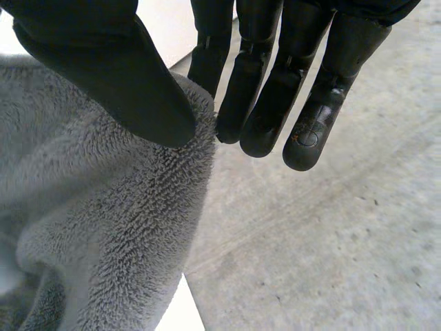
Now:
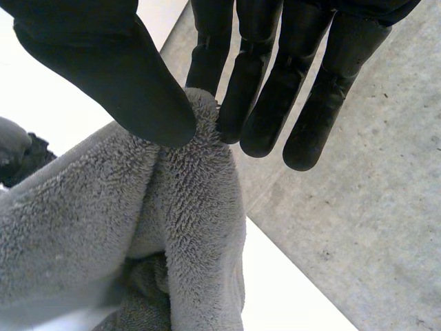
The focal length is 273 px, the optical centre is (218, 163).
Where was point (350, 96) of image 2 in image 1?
[339, 188]
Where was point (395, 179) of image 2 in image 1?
[361, 301]
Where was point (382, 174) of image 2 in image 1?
[348, 289]
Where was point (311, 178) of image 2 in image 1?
[270, 263]
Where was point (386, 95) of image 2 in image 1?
[376, 202]
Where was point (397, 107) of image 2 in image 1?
[384, 220]
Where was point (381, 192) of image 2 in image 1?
[341, 309]
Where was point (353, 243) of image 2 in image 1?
out of view
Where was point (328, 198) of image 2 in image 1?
[280, 294]
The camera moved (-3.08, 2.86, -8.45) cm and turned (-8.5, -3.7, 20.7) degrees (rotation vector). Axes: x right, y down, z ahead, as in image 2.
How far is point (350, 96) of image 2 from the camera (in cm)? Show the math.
Same point in image 1: (339, 188)
Lens distortion: small
Without the rotation = (339, 188) rotated by (8.5, 3.7, -20.7) degrees = (355, 99)
Parallax in x = 355 - 350 = 5 px, too small to triangulate
Depth by eye: about 61.4 cm
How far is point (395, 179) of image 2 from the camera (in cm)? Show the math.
Same point in image 1: (361, 301)
Lens distortion: small
Without the rotation = (361, 301) rotated by (8.5, 3.7, -20.7) degrees = (409, 198)
Parallax in y = 198 - 179 = 19 px
Pixels from centre = 198 - 163 = 35 px
Depth = (focal length * move down - pixels from centre * move ahead) / parallax = (273 * 2.86 - 35 * (-8.45)) / 19 = (780.78 - (-295.75)) / 19 = 1076.53 / 19 = 56.7 cm
